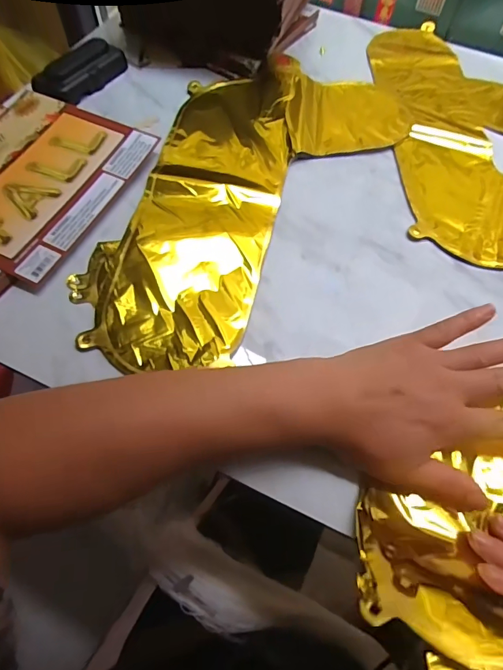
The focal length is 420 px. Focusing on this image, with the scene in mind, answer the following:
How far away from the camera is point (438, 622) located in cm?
20.8

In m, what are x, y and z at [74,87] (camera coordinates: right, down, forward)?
(-0.192, -0.267, 0.457)

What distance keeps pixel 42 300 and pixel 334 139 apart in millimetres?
326

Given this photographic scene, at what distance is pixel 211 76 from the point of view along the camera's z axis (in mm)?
491

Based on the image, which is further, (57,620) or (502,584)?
(57,620)

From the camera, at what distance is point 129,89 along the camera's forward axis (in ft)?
1.571

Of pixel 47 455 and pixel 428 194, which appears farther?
pixel 428 194

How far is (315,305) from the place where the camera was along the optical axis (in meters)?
0.348

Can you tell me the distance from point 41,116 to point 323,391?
400mm

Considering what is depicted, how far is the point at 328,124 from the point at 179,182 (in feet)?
0.578

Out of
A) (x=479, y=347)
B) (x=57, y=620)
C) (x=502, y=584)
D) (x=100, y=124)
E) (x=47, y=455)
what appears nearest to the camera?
(x=47, y=455)

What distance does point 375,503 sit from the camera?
0.273 m

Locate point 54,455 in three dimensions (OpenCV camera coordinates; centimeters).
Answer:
(-9.6, 5.9, 20.5)

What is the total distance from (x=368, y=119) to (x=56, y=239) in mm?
348

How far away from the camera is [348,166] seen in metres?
0.426

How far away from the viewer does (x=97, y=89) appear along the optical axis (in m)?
0.473

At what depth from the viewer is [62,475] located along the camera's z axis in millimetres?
204

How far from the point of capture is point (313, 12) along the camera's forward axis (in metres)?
0.553

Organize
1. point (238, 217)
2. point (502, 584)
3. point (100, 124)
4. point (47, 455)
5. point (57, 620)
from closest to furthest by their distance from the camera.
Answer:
point (47, 455)
point (502, 584)
point (238, 217)
point (100, 124)
point (57, 620)

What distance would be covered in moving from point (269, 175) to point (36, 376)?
0.273m

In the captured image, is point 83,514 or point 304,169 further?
point 304,169

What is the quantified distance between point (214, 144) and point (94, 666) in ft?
1.716

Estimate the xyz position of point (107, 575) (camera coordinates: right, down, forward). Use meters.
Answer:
(-0.264, 0.441, 0.775)
